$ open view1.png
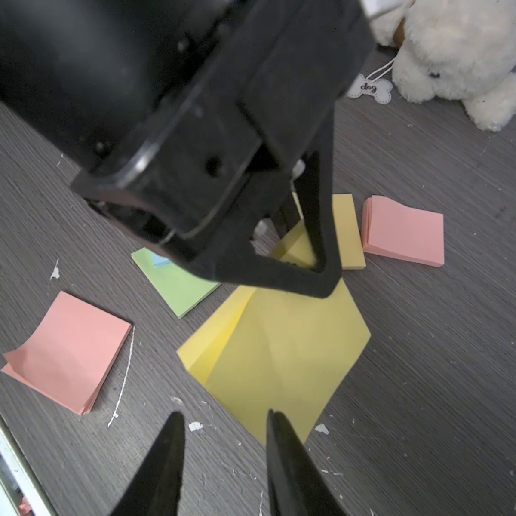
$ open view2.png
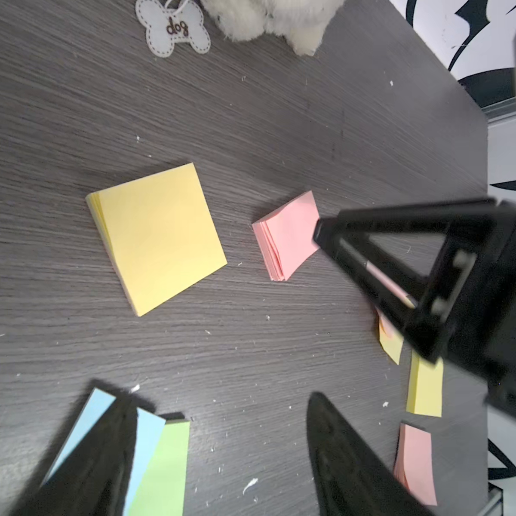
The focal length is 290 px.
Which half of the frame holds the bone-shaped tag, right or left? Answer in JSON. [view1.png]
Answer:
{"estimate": "right"}
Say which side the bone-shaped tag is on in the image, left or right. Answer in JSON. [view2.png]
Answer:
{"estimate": "left"}
